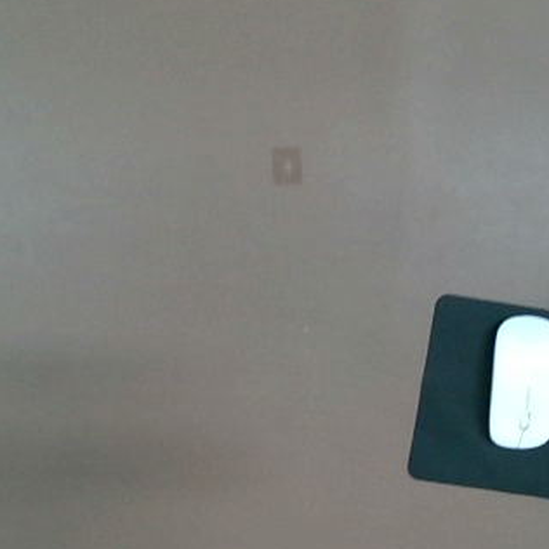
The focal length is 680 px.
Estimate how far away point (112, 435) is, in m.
0.579
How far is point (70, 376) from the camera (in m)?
0.574
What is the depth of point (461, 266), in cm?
56.7
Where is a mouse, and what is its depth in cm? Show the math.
Location: (529, 363)
Edges: (522, 448), (531, 314)
Apparent span = sqrt((531 - 522)^2 + (448 - 314)^2) = 134 px
Real span ≈ 11.2 cm
Depth = focal length * real span / apparent span = 680 * 11.2 / 134 = 56.8 cm
